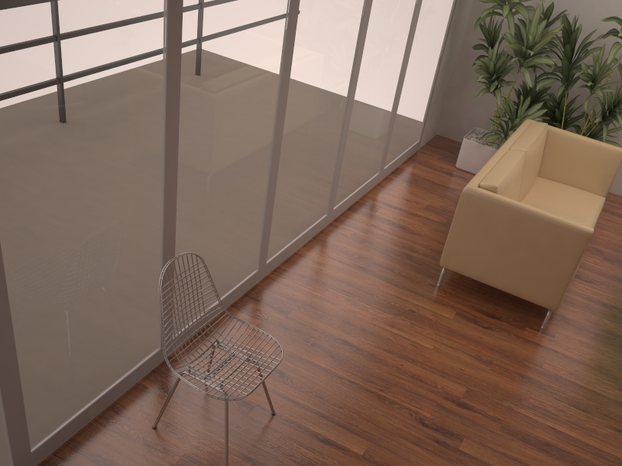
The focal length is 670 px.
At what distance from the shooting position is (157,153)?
309cm

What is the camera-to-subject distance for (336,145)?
4992 millimetres

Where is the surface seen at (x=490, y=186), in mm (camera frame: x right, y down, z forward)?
(1196, -303, 4530)

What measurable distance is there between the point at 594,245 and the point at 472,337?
2.04 m

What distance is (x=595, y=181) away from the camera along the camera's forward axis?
574 cm

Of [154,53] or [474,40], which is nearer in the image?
[154,53]

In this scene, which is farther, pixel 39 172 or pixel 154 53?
pixel 154 53

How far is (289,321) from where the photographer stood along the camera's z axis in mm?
4297

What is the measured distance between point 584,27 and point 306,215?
344 centimetres

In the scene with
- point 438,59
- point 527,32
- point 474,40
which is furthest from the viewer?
point 474,40

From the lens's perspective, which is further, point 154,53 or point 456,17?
point 456,17

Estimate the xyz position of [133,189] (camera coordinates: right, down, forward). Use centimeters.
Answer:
(-78, -19, 302)

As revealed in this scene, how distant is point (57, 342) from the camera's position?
9.52ft

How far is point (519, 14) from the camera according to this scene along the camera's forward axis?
21.9 ft

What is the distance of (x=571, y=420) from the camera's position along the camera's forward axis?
12.7 feet

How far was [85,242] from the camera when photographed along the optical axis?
9.34 feet

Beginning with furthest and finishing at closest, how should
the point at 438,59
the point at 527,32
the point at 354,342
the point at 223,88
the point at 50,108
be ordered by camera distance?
the point at 438,59 → the point at 527,32 → the point at 354,342 → the point at 223,88 → the point at 50,108

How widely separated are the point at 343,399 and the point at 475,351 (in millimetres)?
1056

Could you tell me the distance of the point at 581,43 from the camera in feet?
20.0

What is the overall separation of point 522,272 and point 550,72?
252 centimetres

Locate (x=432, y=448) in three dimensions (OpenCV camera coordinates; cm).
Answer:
(65, 116, 352)

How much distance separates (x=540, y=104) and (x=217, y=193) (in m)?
3.77

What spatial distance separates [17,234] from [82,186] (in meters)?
0.34
